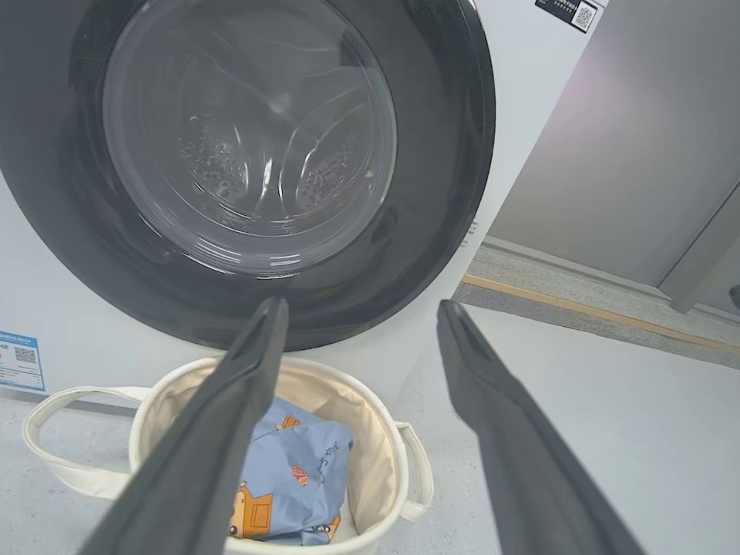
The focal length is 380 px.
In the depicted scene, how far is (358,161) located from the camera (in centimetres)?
42.5

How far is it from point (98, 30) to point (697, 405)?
1.720 metres

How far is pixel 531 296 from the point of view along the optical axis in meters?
1.347

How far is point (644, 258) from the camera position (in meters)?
1.615

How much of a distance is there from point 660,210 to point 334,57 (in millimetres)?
1663

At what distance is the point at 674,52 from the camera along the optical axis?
1168mm

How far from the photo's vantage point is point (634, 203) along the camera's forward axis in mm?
1466

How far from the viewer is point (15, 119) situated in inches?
13.06

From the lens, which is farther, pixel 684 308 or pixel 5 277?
pixel 684 308

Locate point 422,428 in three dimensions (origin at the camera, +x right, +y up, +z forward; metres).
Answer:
(0.108, -0.315, 0.797)

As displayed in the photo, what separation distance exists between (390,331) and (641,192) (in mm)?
1416

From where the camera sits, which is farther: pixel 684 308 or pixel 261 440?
pixel 684 308

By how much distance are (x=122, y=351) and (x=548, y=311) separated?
1.289 meters

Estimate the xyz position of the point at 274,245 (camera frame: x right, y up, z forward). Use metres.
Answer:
(-0.123, 0.041, 0.488)

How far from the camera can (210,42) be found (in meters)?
0.363

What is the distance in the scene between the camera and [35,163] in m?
0.357

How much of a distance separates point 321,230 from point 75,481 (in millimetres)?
364

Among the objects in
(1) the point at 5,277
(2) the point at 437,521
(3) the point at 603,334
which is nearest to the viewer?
(1) the point at 5,277

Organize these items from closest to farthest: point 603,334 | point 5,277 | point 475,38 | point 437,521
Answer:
point 475,38, point 5,277, point 437,521, point 603,334

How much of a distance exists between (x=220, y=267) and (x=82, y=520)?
1.262 ft

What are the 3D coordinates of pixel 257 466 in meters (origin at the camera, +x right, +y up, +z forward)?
(-0.117, -0.196, 0.396)

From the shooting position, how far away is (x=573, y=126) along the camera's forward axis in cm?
129.7

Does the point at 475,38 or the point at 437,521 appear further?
the point at 437,521
